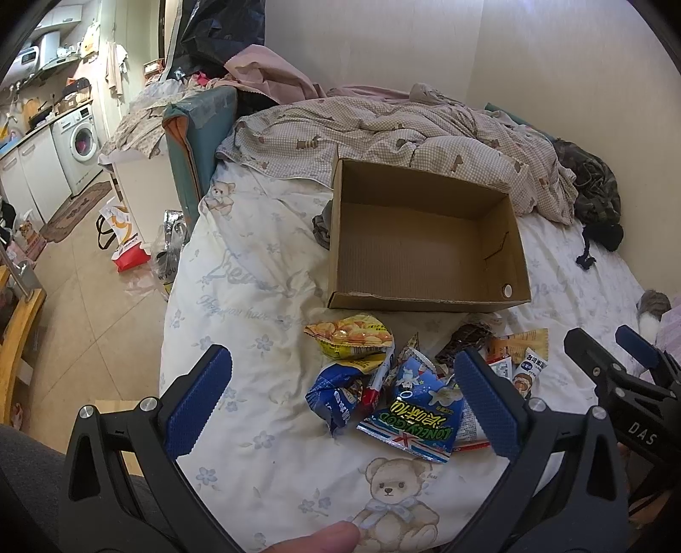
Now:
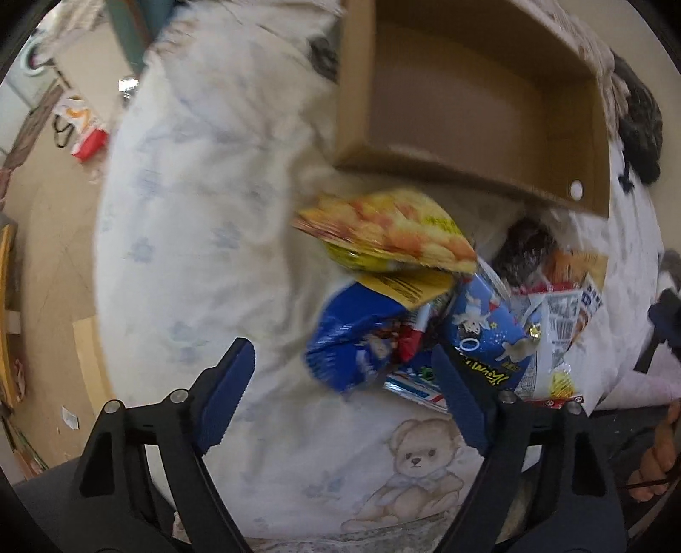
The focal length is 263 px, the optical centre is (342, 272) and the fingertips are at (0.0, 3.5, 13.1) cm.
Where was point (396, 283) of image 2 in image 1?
[356, 361]
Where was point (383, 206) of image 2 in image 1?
[347, 323]
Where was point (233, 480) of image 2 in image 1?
[248, 493]
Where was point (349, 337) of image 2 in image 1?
[330, 386]
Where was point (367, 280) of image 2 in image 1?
[342, 362]
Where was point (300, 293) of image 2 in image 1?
[306, 376]
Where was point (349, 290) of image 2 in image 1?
[332, 366]
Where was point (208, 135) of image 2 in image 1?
[251, 282]
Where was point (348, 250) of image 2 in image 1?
[330, 344]
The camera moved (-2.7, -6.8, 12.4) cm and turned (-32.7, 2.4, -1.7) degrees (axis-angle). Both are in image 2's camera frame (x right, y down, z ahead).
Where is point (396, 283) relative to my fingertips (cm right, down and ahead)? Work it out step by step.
Same point in image 1: (356, 361)
Lens distortion: too large to triangulate
Depth ≈ 14.2 cm
Right of the camera = (x - centre x) · depth / focal length = (396 - 342) · 14.2 / 263 = 2.9 cm
Down from the camera = (y - centre y) · depth / focal length = (283 - 272) · 14.2 / 263 = 0.6 cm
From the fingertips = (right, down, depth) - fingertips = (2.9, 0.6, 14.2) - (0.0, 3.5, 13.1) = (2.9, -2.9, 1.1) cm
If I closed now, would that point be between the fingertips? no
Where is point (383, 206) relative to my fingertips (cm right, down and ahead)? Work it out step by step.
Same point in image 1: (347, 323)
Lens distortion: small
Without the rotation = (347, 323) rotated by (32.7, -2.4, 1.7) degrees = (336, 167)
Shift in x = 336 - 383 = -47 px
Pixels from centre = 336 - 342 = -6 px
Depth = (focal length · move right - pixels from centre · move ahead) / shift = (263 · (-2.7) - (-6) · 12.4) / (-47) = (-710.1 - (-74.4)) / (-47) = -635.7 / (-47) = 13.5 cm
Right of the camera = (x - centre x) · depth / focal length = (383 - 342) · 13.5 / 263 = 2.1 cm
Down from the camera = (y - centre y) · depth / focal length = (206 - 272) · 13.5 / 263 = -3.4 cm
From the fingertips = (right, down, depth) - fingertips = (2.1, -3.4, 13.5) - (0.0, 3.5, 13.1) = (2.1, -6.9, 0.4) cm
If I closed now, would that point be between the fingertips? no
